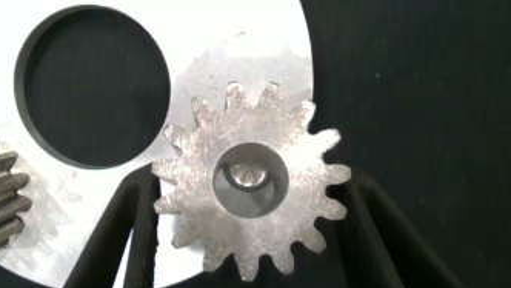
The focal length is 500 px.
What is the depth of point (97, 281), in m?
0.091
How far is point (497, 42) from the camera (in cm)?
14.8
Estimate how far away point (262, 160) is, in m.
0.109
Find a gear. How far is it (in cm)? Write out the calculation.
Pixel: (250, 173)
Edges: (166, 181), (347, 181)
Span in pixels = 347 - 166 = 181 px
Real span ≈ 3.8 cm
Distance = focal length * real span / span in pixels = 500 * 3.8 / 181 = 10.5 cm
